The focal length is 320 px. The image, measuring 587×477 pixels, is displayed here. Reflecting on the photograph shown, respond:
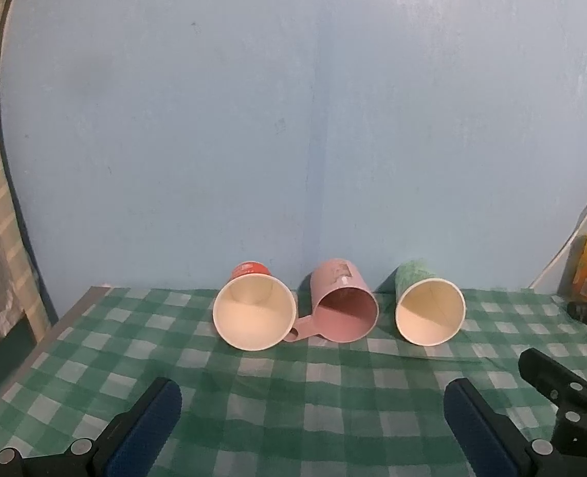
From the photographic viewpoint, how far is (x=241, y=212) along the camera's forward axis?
428 millimetres

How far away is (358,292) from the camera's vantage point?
36.7 cm

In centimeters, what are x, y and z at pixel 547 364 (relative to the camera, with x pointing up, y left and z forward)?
(-5.8, -12.8, 11.1)

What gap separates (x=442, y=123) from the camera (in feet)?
1.268

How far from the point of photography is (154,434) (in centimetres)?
7.5

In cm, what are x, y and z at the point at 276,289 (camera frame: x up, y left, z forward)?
(-5.4, 1.9, 33.7)

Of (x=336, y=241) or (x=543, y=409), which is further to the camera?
(x=336, y=241)

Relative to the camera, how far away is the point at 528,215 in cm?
42.7

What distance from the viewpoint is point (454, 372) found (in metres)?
0.291

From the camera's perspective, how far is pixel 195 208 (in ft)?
1.393

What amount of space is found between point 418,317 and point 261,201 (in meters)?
0.263

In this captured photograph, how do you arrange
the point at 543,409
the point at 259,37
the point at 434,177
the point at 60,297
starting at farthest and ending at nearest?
the point at 60,297 → the point at 434,177 → the point at 259,37 → the point at 543,409

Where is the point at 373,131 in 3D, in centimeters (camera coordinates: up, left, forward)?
(14.4, -10.4, 39.4)

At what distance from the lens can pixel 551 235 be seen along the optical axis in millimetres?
437

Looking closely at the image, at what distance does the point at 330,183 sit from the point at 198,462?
1.166ft

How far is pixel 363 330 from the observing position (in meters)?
0.349

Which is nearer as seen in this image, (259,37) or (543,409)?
(543,409)

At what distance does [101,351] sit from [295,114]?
0.373 m

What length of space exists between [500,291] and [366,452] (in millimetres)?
415

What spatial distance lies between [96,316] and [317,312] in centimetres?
30.1

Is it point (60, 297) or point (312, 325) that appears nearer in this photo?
point (312, 325)

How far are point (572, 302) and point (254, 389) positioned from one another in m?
0.550

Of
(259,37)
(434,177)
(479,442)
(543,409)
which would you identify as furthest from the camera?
(434,177)
